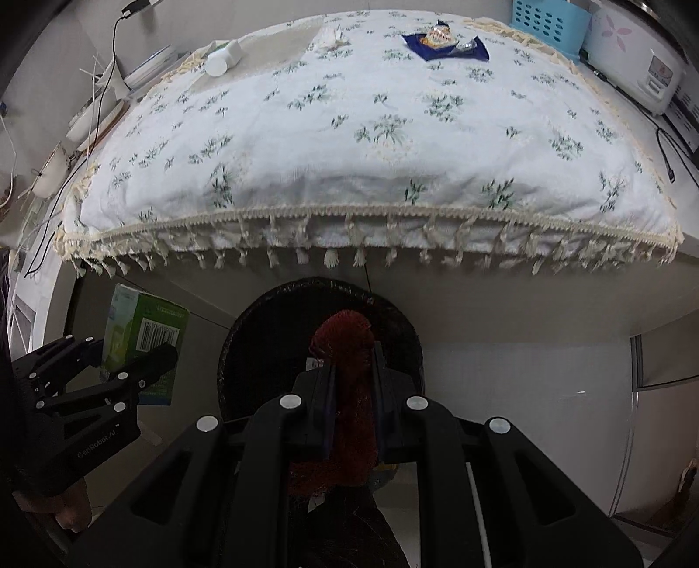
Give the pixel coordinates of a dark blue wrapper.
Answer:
[434,54]

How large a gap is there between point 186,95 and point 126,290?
35.3 cm

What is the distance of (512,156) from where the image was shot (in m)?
0.150

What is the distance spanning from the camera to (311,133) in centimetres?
17.9

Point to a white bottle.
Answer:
[224,58]

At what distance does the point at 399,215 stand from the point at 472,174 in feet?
0.206

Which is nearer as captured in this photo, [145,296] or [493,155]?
[145,296]

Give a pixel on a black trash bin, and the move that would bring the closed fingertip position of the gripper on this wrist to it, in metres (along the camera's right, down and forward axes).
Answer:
(262, 345), offset (-0.151, 0.061, 0.278)

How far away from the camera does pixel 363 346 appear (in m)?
0.107

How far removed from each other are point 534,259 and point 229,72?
47.9 cm

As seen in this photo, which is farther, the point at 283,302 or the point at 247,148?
the point at 283,302

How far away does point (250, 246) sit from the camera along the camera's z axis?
0.787 feet

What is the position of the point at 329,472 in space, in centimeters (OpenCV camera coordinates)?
(-1.1, 7.9, 9.4)

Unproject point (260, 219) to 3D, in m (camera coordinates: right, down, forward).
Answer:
(-0.078, -0.054, 0.207)

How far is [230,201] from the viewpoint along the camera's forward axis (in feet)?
0.618

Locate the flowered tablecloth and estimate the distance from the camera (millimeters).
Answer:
(371, 131), 171 millimeters

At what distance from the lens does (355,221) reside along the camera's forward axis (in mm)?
204

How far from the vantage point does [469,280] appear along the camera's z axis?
1.130ft

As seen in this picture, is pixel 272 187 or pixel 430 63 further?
pixel 430 63

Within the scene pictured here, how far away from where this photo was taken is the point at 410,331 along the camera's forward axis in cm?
32.8

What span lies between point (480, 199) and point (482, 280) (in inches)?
8.11
